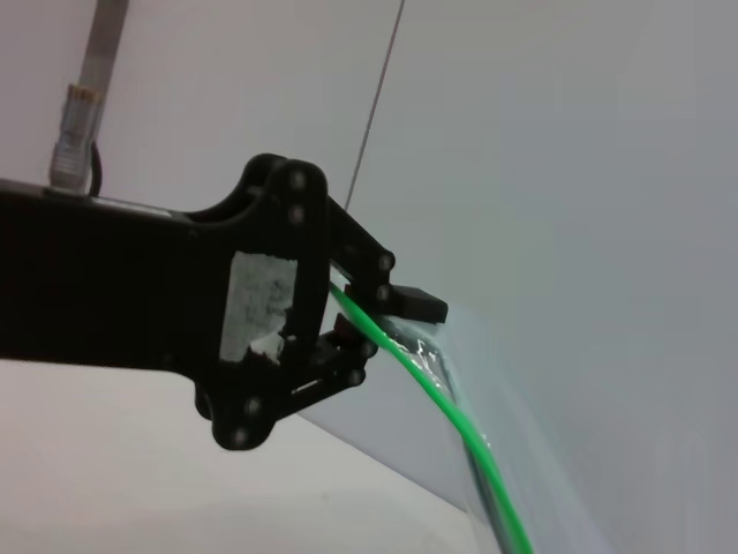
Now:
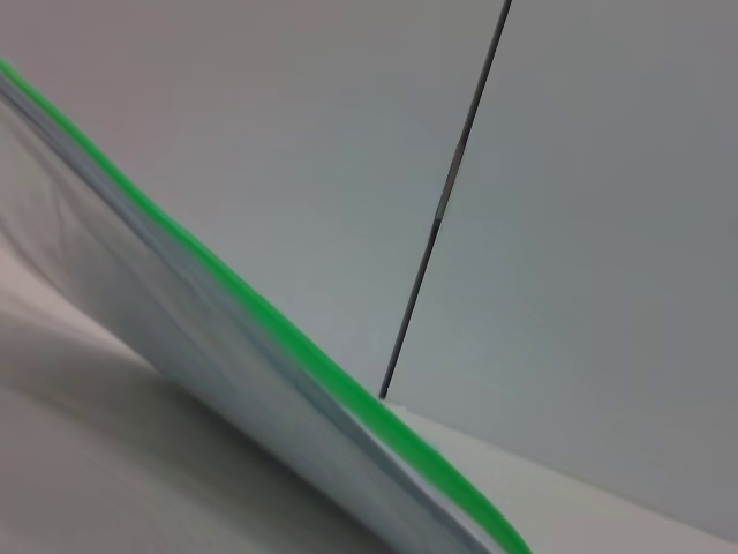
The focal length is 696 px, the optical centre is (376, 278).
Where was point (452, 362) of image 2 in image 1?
out of view
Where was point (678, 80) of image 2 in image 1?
out of view
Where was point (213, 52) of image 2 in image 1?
[594, 285]
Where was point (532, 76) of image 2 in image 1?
out of view
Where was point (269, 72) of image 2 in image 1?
[657, 307]
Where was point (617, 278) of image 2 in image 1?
out of view
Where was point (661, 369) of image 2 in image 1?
out of view
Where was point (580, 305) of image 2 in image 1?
out of view
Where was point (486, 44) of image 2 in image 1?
out of view
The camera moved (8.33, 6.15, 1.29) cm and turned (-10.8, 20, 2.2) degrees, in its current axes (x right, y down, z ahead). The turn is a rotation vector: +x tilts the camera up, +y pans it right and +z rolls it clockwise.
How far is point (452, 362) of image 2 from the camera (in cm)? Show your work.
Match in image 1: out of view, so can't triangulate
Depth: about 44.2 cm
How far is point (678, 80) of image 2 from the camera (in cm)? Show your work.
Match in image 1: out of view, so can't triangulate
Depth: about 38.2 cm
